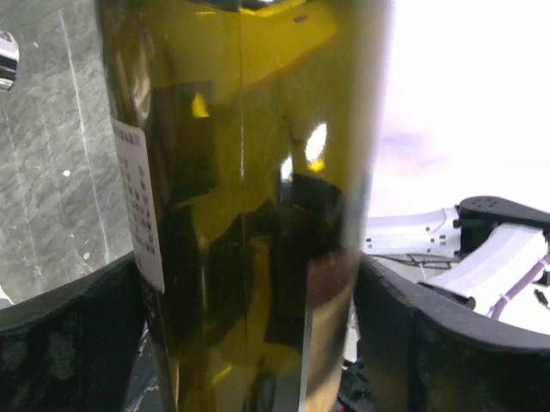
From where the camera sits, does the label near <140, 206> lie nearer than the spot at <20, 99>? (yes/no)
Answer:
yes
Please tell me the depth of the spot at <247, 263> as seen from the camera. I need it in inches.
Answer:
3.7 in
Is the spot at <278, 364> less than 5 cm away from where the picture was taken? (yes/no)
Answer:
no
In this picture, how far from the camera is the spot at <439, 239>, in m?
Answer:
0.536 m
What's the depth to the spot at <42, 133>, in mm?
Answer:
372 mm
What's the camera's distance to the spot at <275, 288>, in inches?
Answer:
3.9 in
